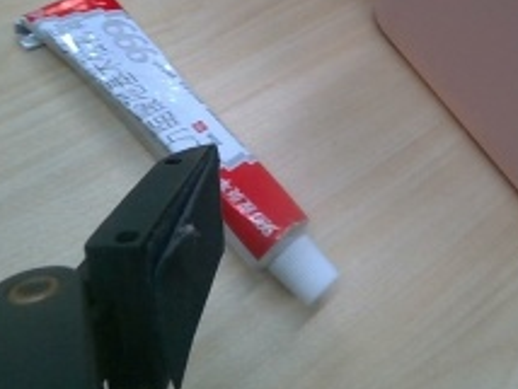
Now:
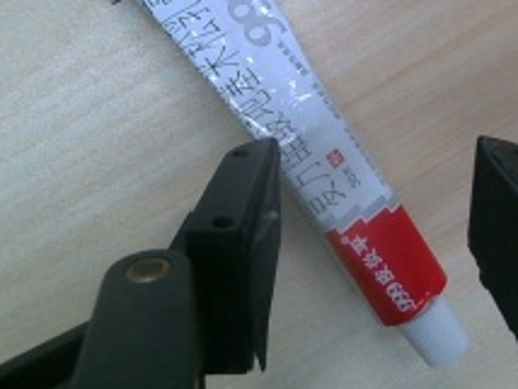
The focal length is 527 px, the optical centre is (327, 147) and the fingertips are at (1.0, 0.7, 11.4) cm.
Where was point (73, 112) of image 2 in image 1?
out of view
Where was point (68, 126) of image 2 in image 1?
out of view
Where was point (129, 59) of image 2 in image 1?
[37, 86]
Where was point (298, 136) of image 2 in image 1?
[169, 112]
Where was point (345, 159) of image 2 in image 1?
[208, 128]
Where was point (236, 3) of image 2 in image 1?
[120, 38]
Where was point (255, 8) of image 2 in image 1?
[135, 42]
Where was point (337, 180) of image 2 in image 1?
[202, 140]
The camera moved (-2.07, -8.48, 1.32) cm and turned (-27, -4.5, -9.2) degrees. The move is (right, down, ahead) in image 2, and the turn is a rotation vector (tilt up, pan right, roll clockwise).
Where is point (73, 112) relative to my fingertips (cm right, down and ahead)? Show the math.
In image 1: out of view, so can't triangulate
Estimated depth: about 12.6 cm
Right of the camera = (x - centre x) * depth / focal length = (73 - 327) * 12.6 / 527 = -6.1 cm
Down from the camera = (y - centre y) * depth / focal length = (112 - 147) * 12.6 / 527 = -0.8 cm
Offset = (right, down, depth) - fingertips = (-6.1, -0.8, 12.6) - (1.0, 0.7, 11.4) = (-7.1, -1.5, 1.2) cm
Is that point where the fingertips would close? no
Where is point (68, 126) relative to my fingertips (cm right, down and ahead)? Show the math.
In image 1: out of view, so can't triangulate
Estimated depth: about 12.6 cm
Right of the camera = (x - centre x) * depth / focal length = (68 - 327) * 12.6 / 527 = -6.2 cm
Down from the camera = (y - centre y) * depth / focal length = (126 - 147) * 12.6 / 527 = -0.5 cm
Offset = (right, down, depth) - fingertips = (-6.2, -0.5, 12.6) - (1.0, 0.7, 11.4) = (-7.2, -1.2, 1.2) cm
Is that point where the fingertips would close? no
